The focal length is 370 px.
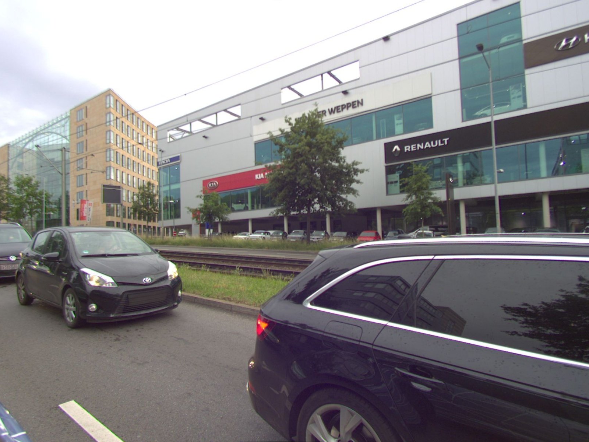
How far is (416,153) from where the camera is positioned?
34947 millimetres

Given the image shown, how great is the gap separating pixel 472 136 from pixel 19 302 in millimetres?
33804

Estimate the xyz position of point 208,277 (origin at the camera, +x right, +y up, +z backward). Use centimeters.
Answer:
(-227, -146, -960)

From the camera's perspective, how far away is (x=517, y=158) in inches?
1197

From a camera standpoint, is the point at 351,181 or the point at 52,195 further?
the point at 52,195

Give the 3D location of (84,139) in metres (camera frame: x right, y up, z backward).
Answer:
(-44.12, 16.59, -75.23)

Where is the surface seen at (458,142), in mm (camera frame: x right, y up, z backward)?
(14317, 6703, -32826)

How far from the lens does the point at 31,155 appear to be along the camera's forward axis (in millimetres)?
26101

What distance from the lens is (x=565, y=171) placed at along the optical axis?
2850 centimetres

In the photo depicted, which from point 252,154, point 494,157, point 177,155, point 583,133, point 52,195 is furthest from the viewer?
point 52,195

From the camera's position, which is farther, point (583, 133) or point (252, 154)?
point (252, 154)

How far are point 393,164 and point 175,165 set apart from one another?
36.1m

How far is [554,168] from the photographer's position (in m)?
28.9

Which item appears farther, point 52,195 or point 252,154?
point 52,195

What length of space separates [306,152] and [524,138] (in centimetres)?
1755

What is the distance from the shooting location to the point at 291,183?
29.3 m

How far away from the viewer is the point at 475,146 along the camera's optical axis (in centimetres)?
3201

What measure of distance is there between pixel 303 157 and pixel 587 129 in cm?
2085

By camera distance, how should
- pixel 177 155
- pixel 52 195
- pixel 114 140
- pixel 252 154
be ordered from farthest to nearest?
pixel 114 140 > pixel 52 195 > pixel 177 155 > pixel 252 154

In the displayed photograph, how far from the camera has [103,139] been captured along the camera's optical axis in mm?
70648

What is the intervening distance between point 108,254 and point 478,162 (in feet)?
107

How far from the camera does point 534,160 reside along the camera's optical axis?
2974 cm

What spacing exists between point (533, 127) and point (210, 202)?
94.2 feet
